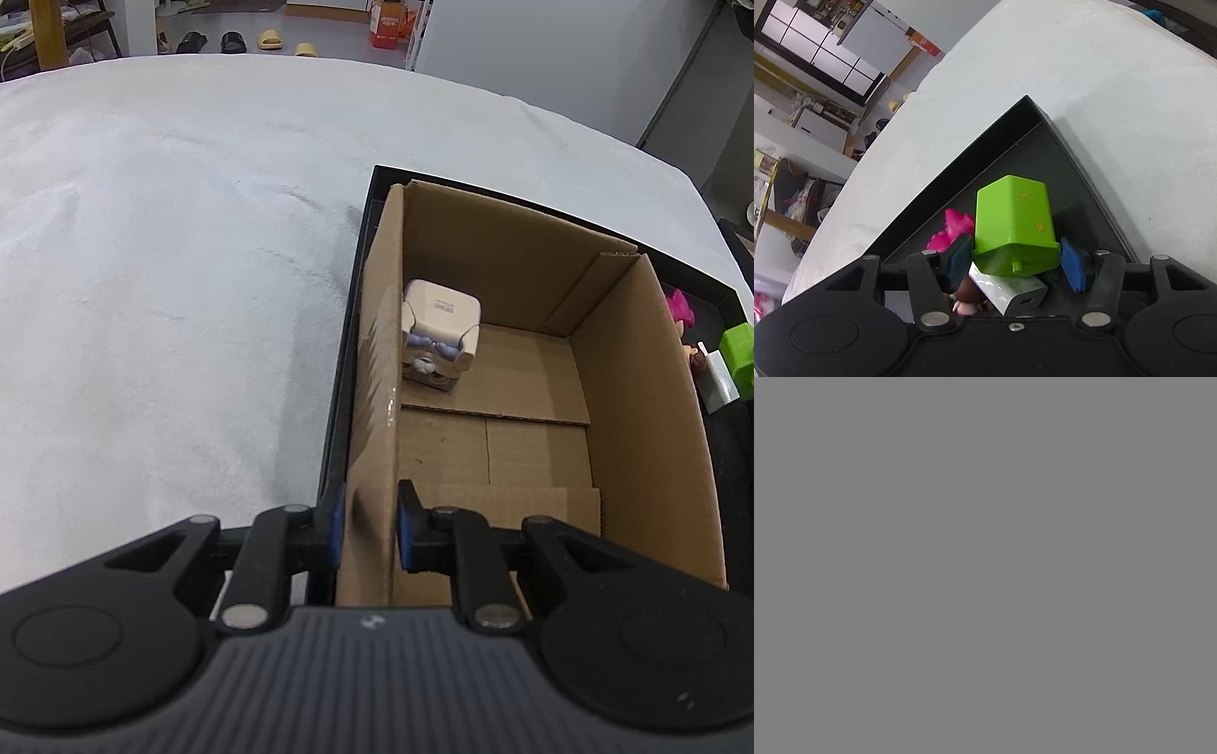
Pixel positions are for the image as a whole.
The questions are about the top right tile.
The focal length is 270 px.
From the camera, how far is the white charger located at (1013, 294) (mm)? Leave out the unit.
144
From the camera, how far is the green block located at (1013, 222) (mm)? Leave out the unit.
128
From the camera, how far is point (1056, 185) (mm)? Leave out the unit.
208
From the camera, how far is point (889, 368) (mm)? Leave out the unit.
43
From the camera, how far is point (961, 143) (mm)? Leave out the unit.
342
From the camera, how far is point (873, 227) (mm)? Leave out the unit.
458
